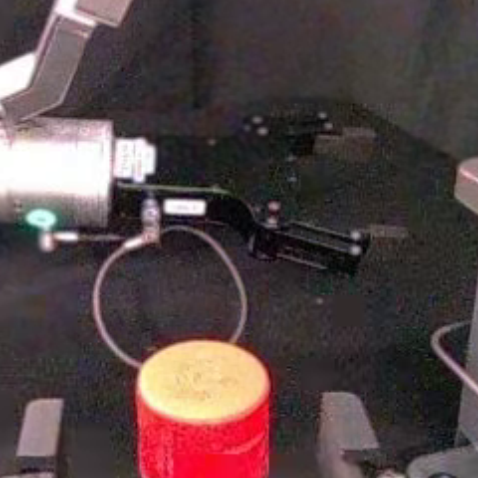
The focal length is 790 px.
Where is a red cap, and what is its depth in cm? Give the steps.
Location: (202, 389)
Opposite edges: (138, 425), (267, 425)
Apparent size = 267 - 138 = 129 px
Real size ~ 2.7 cm
Depth = focal length * real size / apparent size = 790 * 2.7 / 129 = 16.5 cm
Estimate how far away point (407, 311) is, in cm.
48.8
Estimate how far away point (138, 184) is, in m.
0.403
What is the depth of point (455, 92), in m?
0.908
